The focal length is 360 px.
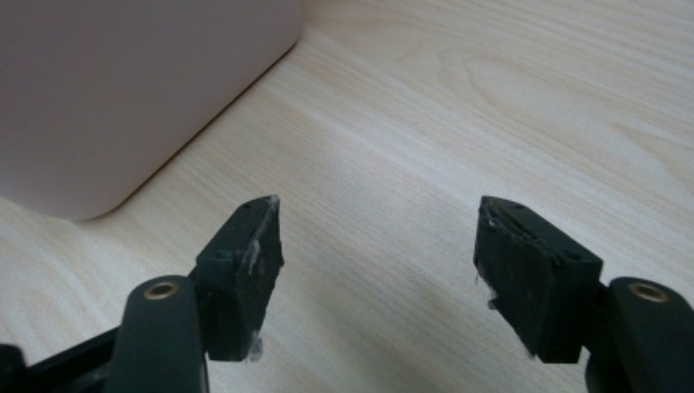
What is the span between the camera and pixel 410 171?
5.73 inches

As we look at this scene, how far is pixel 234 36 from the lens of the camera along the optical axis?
0.479 ft

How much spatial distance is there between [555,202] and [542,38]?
9.3cm

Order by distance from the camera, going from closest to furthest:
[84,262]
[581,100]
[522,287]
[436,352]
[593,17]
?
1. [522,287]
2. [436,352]
3. [84,262]
4. [581,100]
5. [593,17]

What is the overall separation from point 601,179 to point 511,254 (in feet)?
0.30

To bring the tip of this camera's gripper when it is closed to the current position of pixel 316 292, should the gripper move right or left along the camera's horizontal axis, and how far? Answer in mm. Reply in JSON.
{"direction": "left", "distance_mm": 19}

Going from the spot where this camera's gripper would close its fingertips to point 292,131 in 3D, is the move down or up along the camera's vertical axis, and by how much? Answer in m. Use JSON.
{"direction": "up", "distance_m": 0.035}

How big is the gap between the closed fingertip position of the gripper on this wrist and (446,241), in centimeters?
3.5

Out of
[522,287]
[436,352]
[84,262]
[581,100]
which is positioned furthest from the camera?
[581,100]

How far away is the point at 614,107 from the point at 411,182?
0.10 metres

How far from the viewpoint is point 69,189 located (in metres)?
0.12

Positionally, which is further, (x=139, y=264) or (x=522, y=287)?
(x=139, y=264)

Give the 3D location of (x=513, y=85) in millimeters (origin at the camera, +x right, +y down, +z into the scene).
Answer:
(77, -51, 164)

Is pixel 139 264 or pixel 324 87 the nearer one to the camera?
pixel 139 264

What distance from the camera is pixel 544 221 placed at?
7.9cm

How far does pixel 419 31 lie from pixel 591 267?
155 mm

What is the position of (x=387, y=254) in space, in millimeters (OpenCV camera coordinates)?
(15, 21, 130)

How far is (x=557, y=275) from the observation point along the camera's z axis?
0.215ft

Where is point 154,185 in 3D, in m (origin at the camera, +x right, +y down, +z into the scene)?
(-0.080, -0.004, 0.149)

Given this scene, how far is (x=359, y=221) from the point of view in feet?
0.45

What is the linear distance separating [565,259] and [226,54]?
141mm

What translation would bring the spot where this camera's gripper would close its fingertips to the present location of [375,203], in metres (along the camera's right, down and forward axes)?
(0.003, -0.004, 0.027)

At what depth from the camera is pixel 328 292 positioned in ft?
0.41

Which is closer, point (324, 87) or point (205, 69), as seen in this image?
point (205, 69)

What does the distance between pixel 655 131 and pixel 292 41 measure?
0.548 feet

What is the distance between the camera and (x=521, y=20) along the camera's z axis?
0.18 metres

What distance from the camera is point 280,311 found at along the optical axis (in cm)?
12.2
